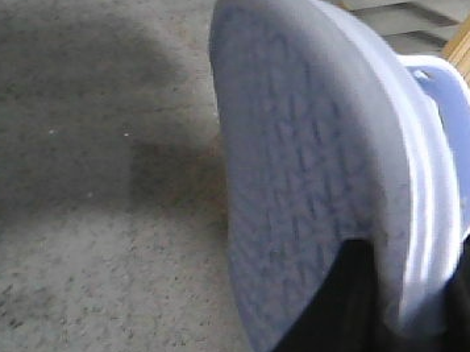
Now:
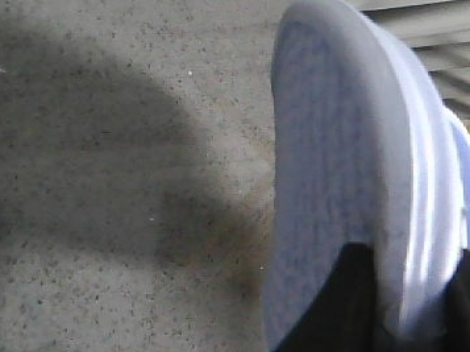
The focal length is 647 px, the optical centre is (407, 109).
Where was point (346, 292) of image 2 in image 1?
on the gripper
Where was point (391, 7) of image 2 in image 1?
out of view
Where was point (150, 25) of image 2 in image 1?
out of view
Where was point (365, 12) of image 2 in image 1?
out of view
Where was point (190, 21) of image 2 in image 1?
out of view
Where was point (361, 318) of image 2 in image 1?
on the gripper
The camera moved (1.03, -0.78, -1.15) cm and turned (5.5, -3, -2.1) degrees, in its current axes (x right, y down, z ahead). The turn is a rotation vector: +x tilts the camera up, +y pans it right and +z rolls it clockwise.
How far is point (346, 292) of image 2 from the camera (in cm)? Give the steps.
Same point in image 1: it moves with the camera, so can't triangulate
Depth: about 9.3 cm
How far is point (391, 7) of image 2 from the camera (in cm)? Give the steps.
Same point in image 1: out of view, so can't triangulate
Depth: about 95.4 cm
